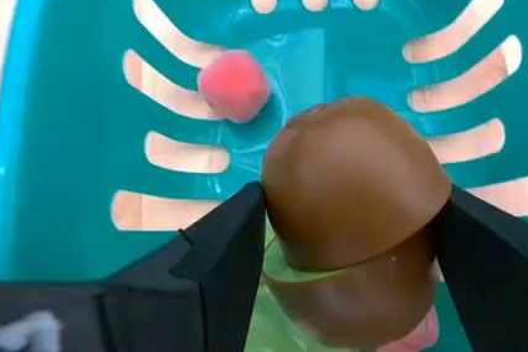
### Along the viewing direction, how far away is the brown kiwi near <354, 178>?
8.7 centimetres.

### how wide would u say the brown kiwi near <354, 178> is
4.1 centimetres.

